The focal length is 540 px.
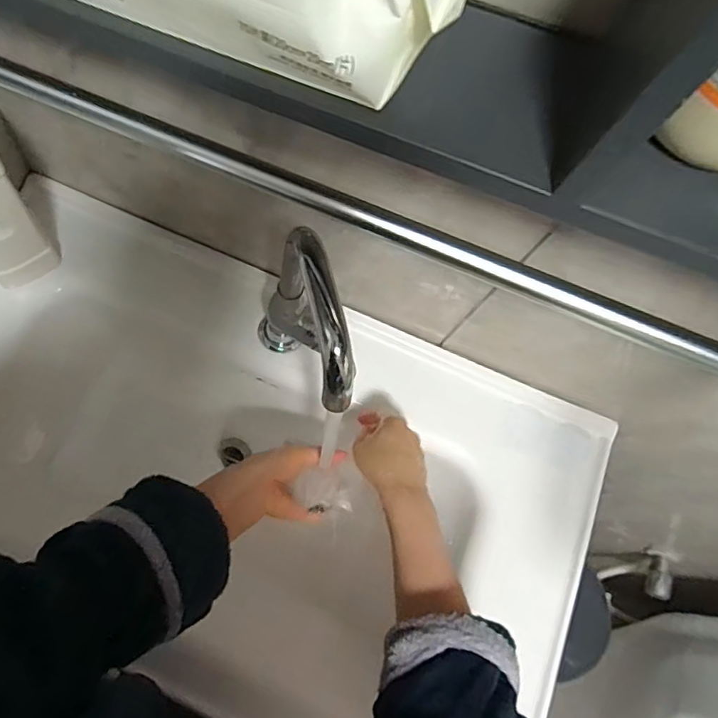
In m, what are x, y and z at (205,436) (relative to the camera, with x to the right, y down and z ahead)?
(-0.217, 0.108, 0.703)

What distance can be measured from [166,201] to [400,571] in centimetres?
46.6

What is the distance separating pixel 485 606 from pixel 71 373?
56.2 cm

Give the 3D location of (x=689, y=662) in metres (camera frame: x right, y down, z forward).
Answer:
(0.511, 0.497, 1.017)

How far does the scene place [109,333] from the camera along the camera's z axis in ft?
2.187

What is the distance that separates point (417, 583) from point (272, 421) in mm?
345

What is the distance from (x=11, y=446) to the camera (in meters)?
0.592

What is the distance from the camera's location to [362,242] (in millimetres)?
577

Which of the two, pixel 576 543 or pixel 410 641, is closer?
pixel 410 641

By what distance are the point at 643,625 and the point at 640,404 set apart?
25.58 inches

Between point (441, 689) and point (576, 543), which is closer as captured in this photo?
point (441, 689)

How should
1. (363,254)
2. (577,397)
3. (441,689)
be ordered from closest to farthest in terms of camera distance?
(441,689), (363,254), (577,397)

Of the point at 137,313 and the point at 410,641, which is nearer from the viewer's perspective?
the point at 410,641

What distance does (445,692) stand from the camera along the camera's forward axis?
1.185 feet

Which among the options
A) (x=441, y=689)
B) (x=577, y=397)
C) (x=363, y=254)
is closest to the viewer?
(x=441, y=689)

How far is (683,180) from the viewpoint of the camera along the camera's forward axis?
0.994ft

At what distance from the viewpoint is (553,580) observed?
628mm

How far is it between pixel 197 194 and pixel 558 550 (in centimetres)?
55.6

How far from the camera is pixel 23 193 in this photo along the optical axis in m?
0.629

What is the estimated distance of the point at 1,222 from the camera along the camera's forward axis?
0.492m

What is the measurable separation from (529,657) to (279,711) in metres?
0.291

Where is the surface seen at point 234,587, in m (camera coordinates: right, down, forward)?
(-0.168, 0.295, 0.671)

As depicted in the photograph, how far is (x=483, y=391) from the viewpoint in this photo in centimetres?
71.3
